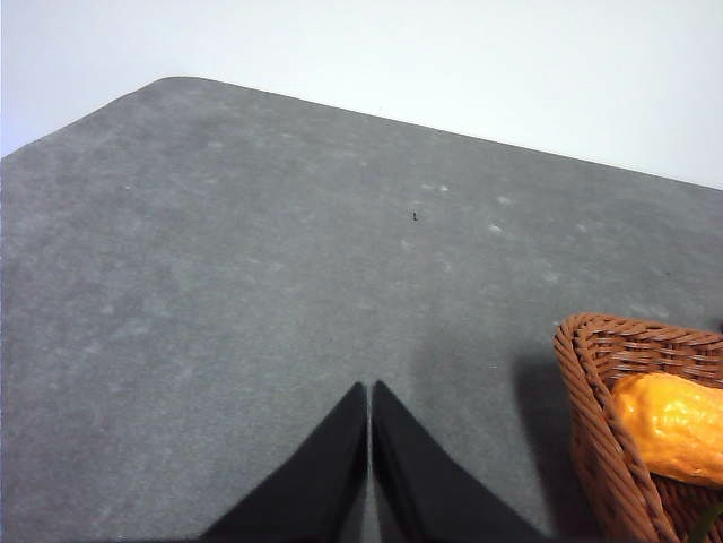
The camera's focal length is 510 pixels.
- the spot at (637,196) distance from viewpoint (centimetres): 65.8
- deeper object, the spot at (193,422) vs the spot at (408,449): spot at (193,422)
- farther one between the spot at (34,177) and the spot at (502,157): spot at (502,157)
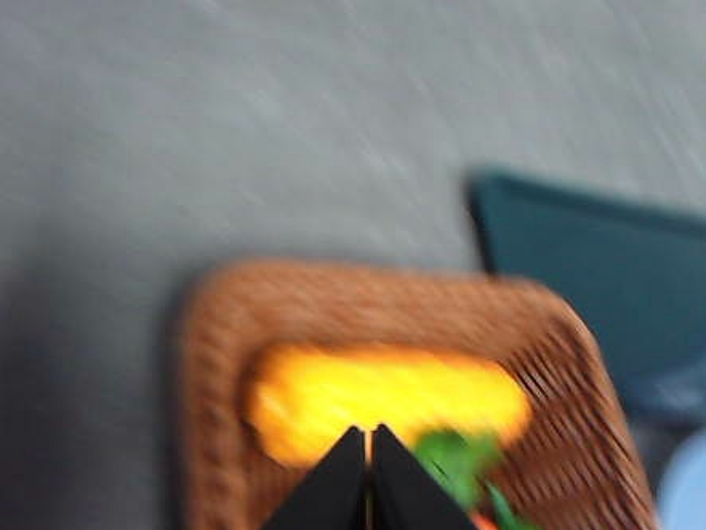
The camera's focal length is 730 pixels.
- the spot at (10,498) distance from viewpoint (centimetres): 26.3
- deeper object, the spot at (109,221) vs the spot at (244,269): spot at (109,221)
- farther one between the spot at (647,223) and the spot at (503,348): spot at (647,223)
